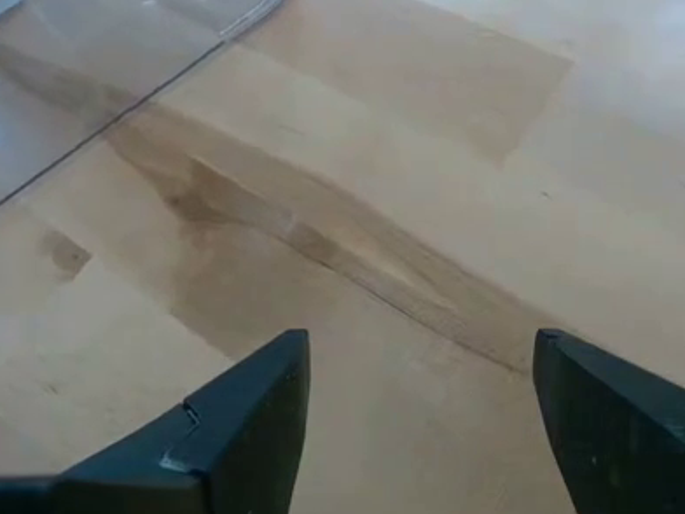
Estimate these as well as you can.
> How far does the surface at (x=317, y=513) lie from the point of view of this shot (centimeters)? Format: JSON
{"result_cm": 14}
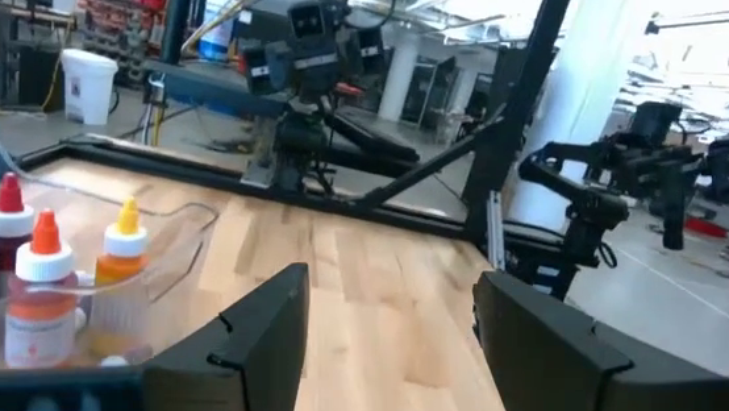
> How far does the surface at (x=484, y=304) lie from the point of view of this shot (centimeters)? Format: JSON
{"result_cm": 10}
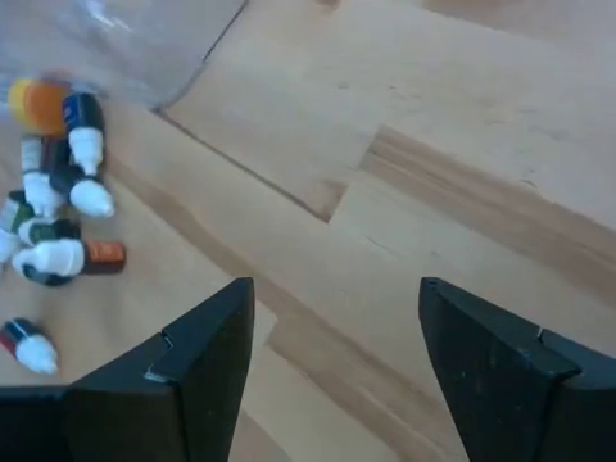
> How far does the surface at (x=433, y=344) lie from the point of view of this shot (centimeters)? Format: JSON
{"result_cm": 10}
